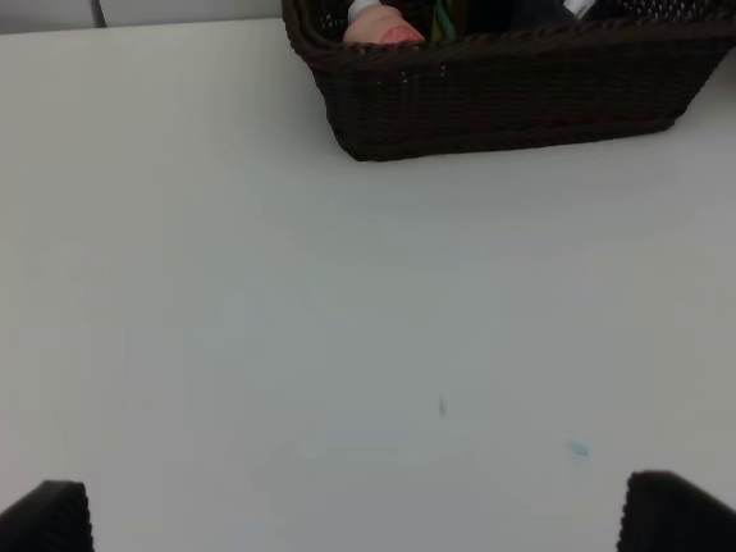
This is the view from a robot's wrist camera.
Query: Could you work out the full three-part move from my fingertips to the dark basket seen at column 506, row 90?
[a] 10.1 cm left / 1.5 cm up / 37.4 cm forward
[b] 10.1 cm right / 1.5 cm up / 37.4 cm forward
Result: [b] 10.1 cm right / 1.5 cm up / 37.4 cm forward
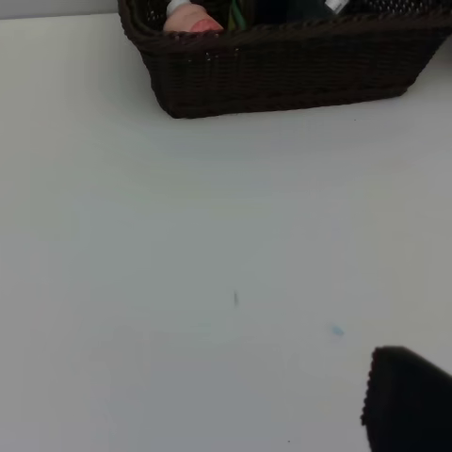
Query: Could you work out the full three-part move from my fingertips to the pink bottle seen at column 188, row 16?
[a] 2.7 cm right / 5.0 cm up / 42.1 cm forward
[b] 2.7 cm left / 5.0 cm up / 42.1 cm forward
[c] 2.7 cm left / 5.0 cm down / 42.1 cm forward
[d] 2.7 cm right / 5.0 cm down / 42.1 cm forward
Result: [a] 2.7 cm right / 5.0 cm up / 42.1 cm forward
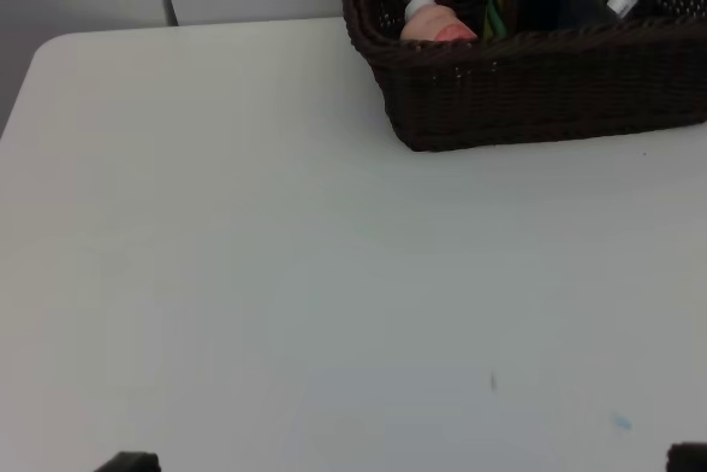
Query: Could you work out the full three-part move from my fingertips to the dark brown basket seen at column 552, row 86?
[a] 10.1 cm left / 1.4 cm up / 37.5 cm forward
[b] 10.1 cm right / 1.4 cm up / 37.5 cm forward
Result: [b] 10.1 cm right / 1.4 cm up / 37.5 cm forward
